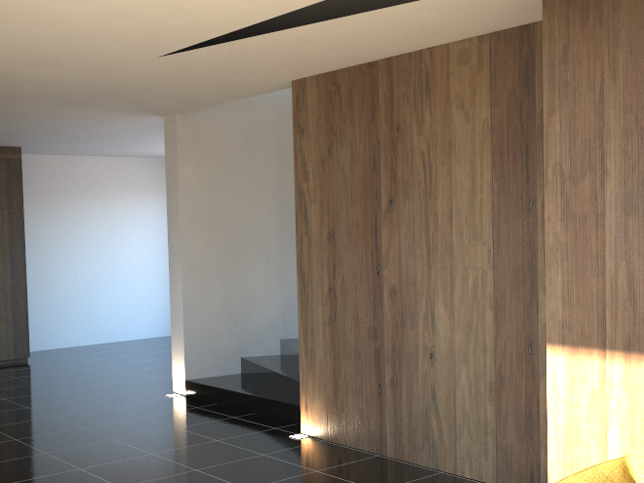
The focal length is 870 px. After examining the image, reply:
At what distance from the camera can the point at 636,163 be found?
12.1ft

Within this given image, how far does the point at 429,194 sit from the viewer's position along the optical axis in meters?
5.59

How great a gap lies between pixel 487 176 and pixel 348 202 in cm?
119

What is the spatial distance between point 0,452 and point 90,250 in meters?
6.21

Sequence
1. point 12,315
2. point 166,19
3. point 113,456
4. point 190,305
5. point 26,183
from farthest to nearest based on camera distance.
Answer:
point 26,183 → point 12,315 → point 190,305 → point 113,456 → point 166,19

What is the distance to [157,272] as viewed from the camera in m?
12.9

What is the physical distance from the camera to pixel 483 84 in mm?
5257

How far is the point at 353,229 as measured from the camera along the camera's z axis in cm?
611

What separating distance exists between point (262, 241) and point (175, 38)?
12.6 feet

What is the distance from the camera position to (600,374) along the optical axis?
3.83 metres

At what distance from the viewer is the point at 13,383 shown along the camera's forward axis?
355 inches

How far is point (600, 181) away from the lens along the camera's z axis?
3.81m

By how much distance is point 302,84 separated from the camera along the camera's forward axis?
6.47 metres

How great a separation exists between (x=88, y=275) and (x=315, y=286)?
6552 millimetres

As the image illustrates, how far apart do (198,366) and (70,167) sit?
4887 mm

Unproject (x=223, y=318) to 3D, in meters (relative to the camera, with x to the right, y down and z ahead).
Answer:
(-0.96, 0.76, 8.43)

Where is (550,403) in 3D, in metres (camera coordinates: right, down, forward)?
(1.04, 0.74, 4.01)

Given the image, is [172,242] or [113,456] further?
[172,242]

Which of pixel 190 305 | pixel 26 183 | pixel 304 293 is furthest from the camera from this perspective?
pixel 26 183

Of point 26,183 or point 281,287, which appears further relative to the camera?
point 26,183

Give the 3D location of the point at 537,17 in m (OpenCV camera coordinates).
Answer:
(1.16, -1.22, 4.87)

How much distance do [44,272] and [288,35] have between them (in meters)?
7.73

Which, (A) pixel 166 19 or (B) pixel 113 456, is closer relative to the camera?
(A) pixel 166 19
